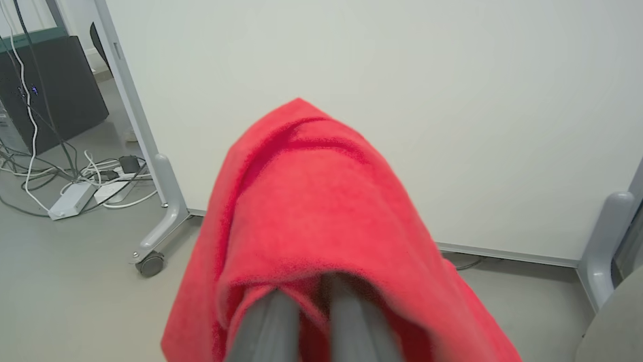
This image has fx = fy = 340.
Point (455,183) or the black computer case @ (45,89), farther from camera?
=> the black computer case @ (45,89)
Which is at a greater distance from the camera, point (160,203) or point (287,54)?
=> point (160,203)
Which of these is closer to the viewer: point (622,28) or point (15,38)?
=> point (622,28)
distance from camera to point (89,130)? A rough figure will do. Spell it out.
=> one thousand seven hundred fifty-five millimetres
